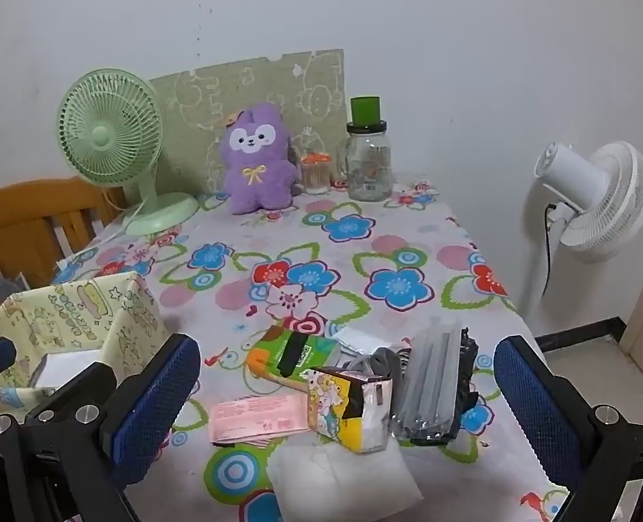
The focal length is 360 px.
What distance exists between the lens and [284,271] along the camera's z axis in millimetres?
472

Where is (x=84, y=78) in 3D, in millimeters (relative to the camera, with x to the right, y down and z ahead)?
(-406, -294, 438)

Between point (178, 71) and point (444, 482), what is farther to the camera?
point (178, 71)

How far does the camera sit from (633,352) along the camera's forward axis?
36.37 inches

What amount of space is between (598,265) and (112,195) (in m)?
1.414

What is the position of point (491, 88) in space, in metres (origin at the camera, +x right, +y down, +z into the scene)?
(0.369, -0.376, 0.644)

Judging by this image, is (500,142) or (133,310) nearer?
(133,310)

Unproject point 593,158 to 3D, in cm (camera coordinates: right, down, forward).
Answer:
(61.6, -22.5, 60.7)

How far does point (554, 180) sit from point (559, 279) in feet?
1.537

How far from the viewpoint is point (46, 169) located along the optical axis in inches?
28.68

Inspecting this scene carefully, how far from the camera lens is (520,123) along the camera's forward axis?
0.681 meters

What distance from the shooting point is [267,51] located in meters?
0.624

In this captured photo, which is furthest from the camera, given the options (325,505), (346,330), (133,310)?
(346,330)

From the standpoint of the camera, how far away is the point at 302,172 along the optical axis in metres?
0.684

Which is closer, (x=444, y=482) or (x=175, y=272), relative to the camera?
(x=444, y=482)

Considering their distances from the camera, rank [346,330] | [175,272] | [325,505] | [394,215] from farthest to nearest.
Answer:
[394,215] → [175,272] → [346,330] → [325,505]

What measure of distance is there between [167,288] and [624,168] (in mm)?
848

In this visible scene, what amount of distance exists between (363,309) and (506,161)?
591mm

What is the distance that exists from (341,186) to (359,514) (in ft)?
2.054

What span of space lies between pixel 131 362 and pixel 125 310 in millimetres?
45

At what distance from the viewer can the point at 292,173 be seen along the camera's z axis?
0.654 metres

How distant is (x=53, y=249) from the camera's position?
2.725ft

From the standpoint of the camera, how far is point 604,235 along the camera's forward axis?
0.520 metres
